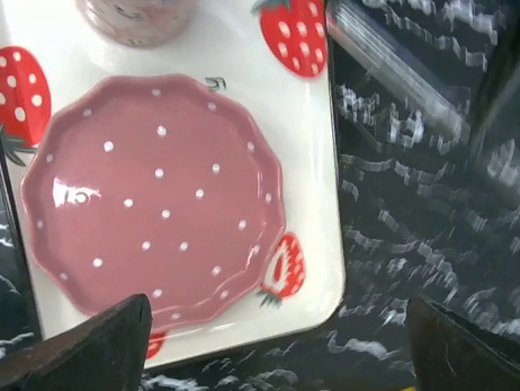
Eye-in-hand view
After a horizontal flip of this frame, like a selfie preview, where would the pink plate at (153, 180) appear: left or right?
right
After spinning the image half a turn, is the pink plate at (153, 180) on the left-hand side?
no
